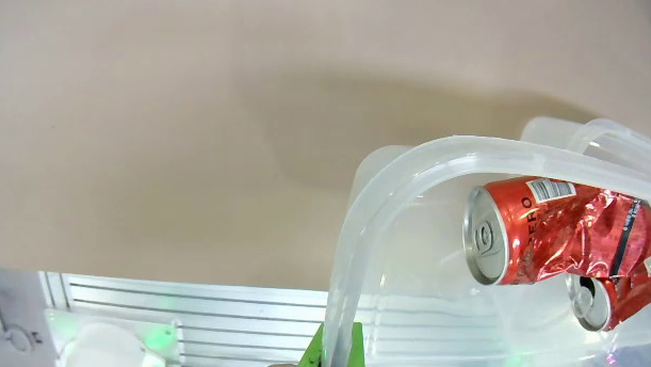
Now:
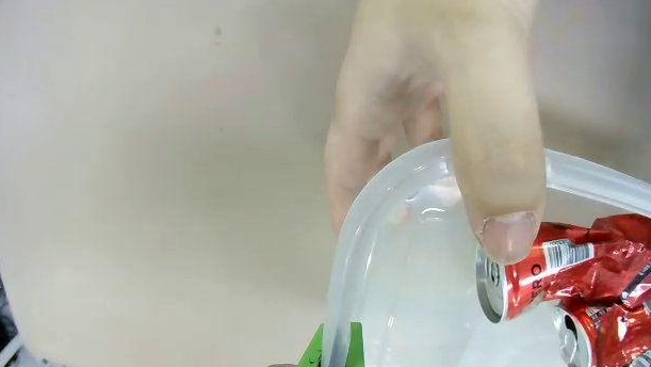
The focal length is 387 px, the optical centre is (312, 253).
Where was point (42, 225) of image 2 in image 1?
out of view
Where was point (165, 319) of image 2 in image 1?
[106, 162]
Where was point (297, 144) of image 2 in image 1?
out of view
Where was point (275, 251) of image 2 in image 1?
[254, 40]
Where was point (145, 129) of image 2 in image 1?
out of view
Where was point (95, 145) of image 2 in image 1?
out of view
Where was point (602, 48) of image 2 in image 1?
out of view
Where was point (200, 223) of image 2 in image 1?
[158, 13]
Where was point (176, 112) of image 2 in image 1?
out of view
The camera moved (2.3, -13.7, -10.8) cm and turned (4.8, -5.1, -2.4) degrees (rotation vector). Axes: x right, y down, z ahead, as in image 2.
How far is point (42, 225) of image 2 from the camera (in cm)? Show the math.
Match in image 1: out of view, so can't triangulate
Depth by eye ≈ 37.8 cm
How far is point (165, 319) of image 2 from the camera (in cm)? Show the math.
Match in image 1: (106, 162)
Lens distortion: too large to triangulate
Depth by eye ≈ 42.4 cm
